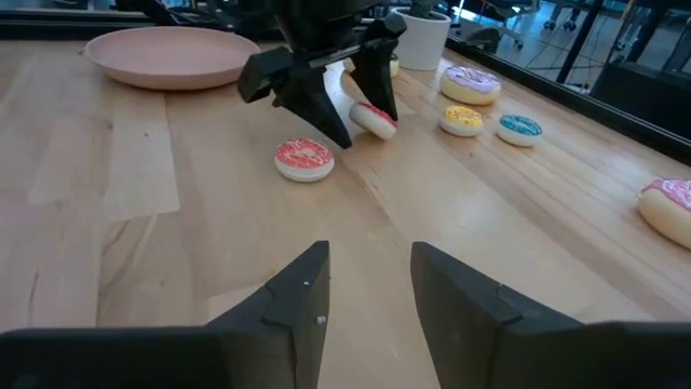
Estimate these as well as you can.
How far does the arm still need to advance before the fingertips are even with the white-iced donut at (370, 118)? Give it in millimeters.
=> 234
